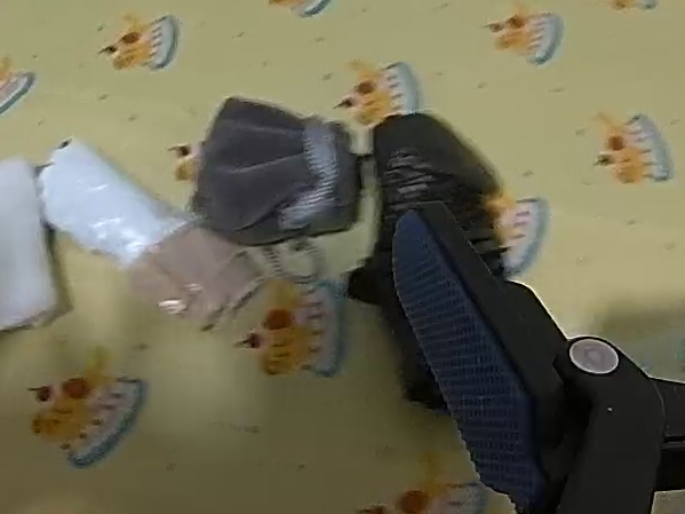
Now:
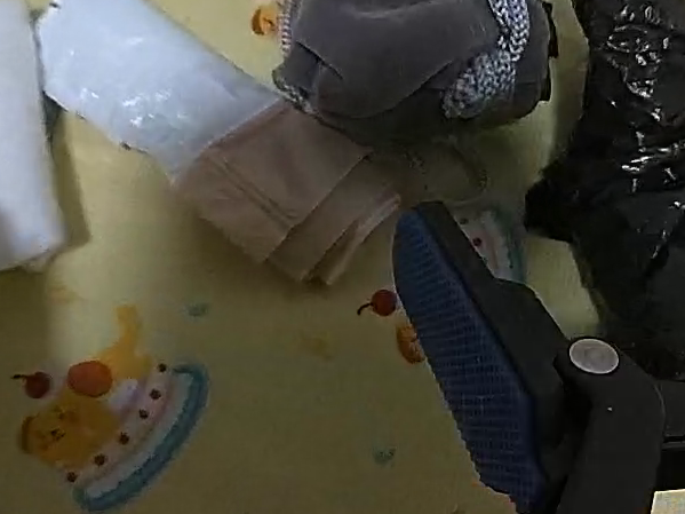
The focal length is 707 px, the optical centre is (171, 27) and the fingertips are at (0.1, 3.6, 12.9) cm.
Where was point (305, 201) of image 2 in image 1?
[201, 281]
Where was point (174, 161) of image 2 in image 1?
[125, 259]
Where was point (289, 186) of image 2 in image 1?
[194, 272]
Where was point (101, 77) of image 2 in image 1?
[79, 209]
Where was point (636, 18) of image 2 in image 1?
[405, 165]
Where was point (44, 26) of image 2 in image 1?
[43, 177]
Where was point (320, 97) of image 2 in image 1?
[208, 221]
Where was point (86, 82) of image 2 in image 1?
[70, 213]
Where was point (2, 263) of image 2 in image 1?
[16, 319]
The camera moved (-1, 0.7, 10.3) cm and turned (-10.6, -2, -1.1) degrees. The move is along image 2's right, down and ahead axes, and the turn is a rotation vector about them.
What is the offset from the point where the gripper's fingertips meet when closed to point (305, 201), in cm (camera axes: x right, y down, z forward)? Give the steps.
Same point in image 1: (201, 281)
Lens distortion: small
With the camera's turn undone = (201, 281) rotated by (10.6, 2, 1.1) degrees = (220, 142)
Disparity in x = 220 - 305 = -85 px
Pixels from centre = 220 - 171 = 49 px
Depth = (focal length × move right - pixels from centre × move ahead) / disparity = (707 × (-1) - 49 × 10.3) / (-85) = (-707 - 504.7) / (-85) = -1211.7 / (-85) = 14.3 cm
Right of the camera ≈ 2.8 cm
Down from the camera ≈ 3.6 cm
Offset = (right, down, depth) - fingertips = (2.8, 3.6, 14.3) - (0.1, 3.6, 12.9) = (2.7, 0.0, 1.4) cm
Is that point where the fingertips would close? maybe
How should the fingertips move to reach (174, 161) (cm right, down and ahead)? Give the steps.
Same point in image 1: (125, 259)
Lens distortion: too large to triangulate
Depth by eye ≈ 14.8 cm
Right of the camera = (x - centre x) × depth / focal length = (174 - 171) × 14.8 / 707 = 0.1 cm
Down from the camera = (y - centre y) × depth / focal length = (161 - 27) × 14.8 / 707 = 2.8 cm
Offset = (right, down, depth) - fingertips = (0.1, 2.8, 14.8) - (0.1, 3.6, 12.9) = (0.0, -0.8, 1.9) cm
Is that point where the fingertips would close? no
